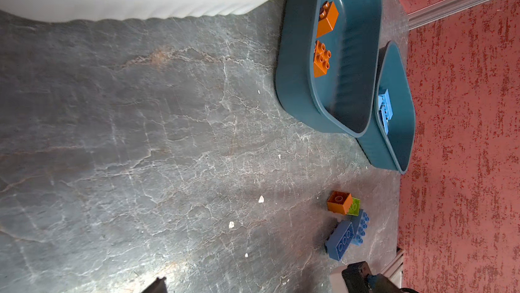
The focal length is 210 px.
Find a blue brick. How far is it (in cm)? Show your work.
Position in the image: (339, 240)
Edge pixels: (330, 257), (350, 221)
Size in the image = sqrt((350 - 330)^2 + (257 - 221)^2) = 41 px
Physical size: about 7.1 cm
Depth = focal length * physical size / size in the image = 210 * 7.1 / 41 = 36.4 cm
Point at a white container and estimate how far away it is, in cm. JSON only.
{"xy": [52, 3], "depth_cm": 10.2}
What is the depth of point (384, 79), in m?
0.453
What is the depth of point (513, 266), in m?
0.557
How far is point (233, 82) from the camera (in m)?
0.224
